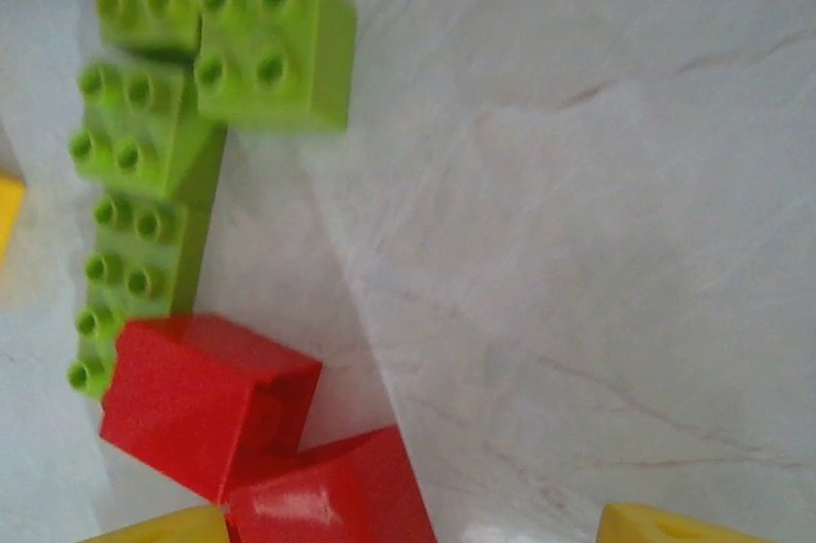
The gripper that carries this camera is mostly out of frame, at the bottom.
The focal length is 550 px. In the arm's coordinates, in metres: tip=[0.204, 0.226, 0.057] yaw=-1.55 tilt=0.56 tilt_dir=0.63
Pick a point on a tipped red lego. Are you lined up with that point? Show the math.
Tipped red lego: pixel (334, 536)
Where the gripper would land: (469, 468)
Error right in the picture ≈ -0.021 m
Error up in the picture ≈ -0.008 m
Picture right, in the arm's axes = (cos(yaw), sin(yaw)) = (cos(-1.55), sin(-1.55)) = (0.021, -1.000)
Picture up, in the arm's axes = (-sin(yaw), cos(yaw)) = (1.000, 0.021)
Move = error right × picture right + error up × picture up = -0.021 × (0.021, -1.000) + (-0.008) × (1.000, 0.021) = (-0.008, 0.021) m
New position = tip + move = (0.204, 0.226) + (-0.008, 0.021) = (0.196, 0.247) m
Length of the move = √((-0.008)² + 0.021²) = 0.022 m
Lined up (within 0.02 m)? 0.022 ≥ 0.02, so no
